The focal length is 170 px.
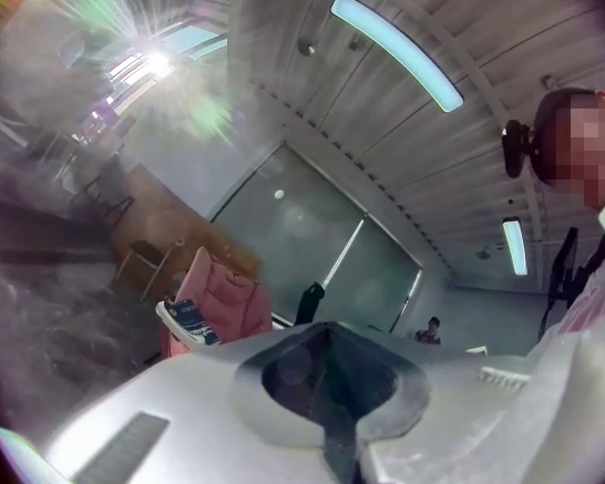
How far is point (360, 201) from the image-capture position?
242.6cm

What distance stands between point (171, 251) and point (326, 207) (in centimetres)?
195.8

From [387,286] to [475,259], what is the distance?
1.744 m

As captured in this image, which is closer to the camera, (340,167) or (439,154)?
(439,154)

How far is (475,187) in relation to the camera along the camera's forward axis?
127.7 centimetres

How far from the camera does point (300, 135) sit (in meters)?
2.111

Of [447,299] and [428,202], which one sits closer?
[428,202]

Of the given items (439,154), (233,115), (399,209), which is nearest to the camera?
(439,154)

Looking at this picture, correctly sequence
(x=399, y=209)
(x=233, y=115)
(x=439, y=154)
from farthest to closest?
(x=399, y=209)
(x=233, y=115)
(x=439, y=154)

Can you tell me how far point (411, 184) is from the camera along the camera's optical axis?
1.924 metres

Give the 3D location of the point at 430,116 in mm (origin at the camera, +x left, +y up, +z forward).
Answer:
(-1177, 1211, 1094)

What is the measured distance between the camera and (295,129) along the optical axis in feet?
6.866

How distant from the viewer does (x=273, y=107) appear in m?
2.023

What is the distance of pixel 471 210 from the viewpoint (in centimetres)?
153.2

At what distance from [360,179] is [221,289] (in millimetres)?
2241

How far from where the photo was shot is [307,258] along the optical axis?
7.436ft

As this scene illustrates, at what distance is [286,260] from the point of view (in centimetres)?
219.3

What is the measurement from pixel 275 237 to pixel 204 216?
2.900 feet

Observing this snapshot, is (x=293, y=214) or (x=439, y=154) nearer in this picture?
(x=439, y=154)

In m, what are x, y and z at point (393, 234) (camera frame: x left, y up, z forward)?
(-1.538, 0.133, 2.577)

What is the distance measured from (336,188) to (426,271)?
7.776 feet

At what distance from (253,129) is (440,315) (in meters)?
4.639

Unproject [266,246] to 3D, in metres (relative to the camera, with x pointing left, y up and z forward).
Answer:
(0.461, -0.056, 2.144)
